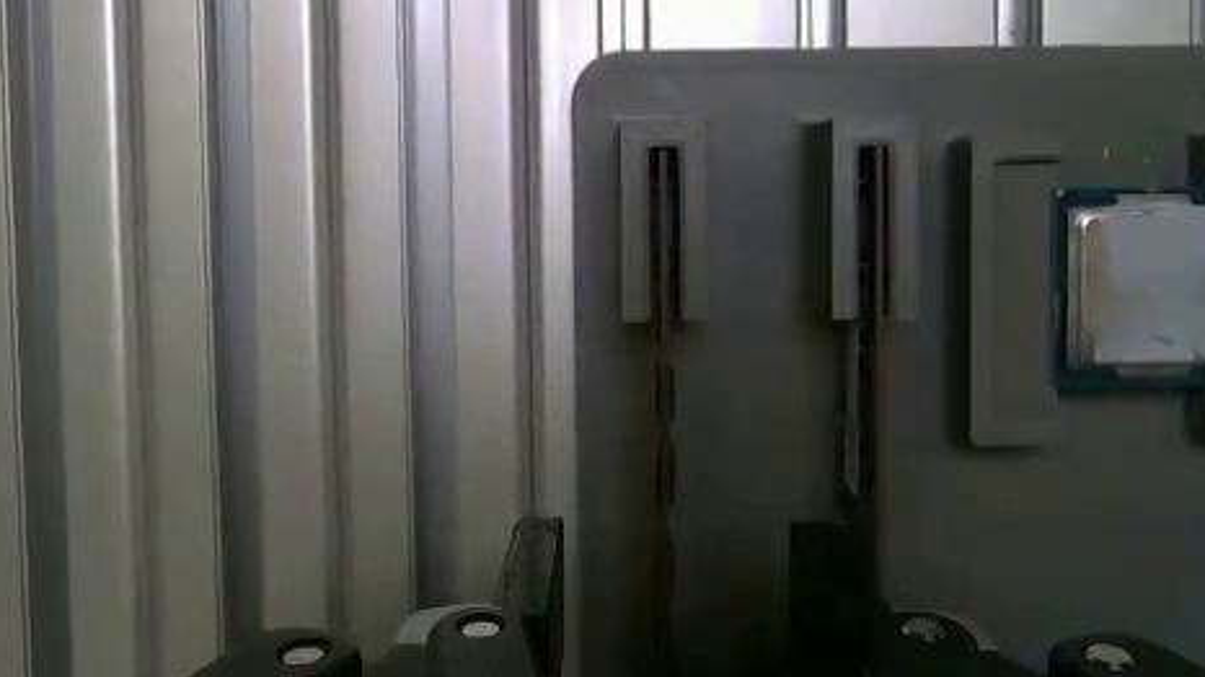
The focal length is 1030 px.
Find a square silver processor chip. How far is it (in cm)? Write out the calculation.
Location: (1154, 262)
Endpoints: (1154, 195), (1154, 373)
Size in pixels = 373 - 195 = 178 px
Physical size ≈ 3.3 cm
Distance = focal length · physical size / size in pixels = 1030 · 3.3 / 178 = 19.1 cm
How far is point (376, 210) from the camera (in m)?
0.202
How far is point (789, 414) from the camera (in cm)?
19.7
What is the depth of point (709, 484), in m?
0.198
